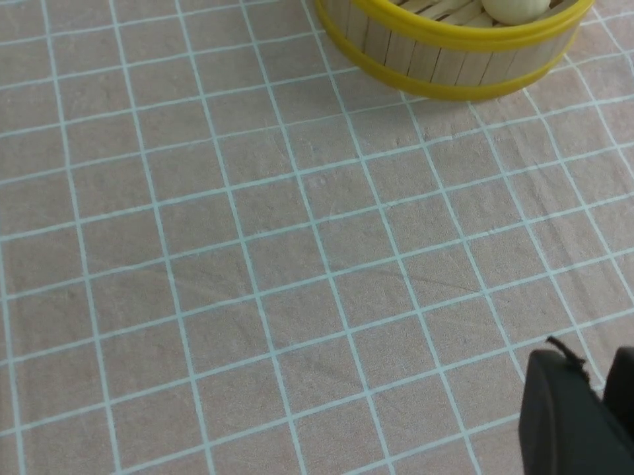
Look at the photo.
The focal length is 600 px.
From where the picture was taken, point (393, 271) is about 401 millimetres away.
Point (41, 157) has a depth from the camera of 421 millimetres.
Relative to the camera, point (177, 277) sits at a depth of 389 millimetres.
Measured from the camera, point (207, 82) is 458 millimetres away.
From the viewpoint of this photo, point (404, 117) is 457 millimetres away.
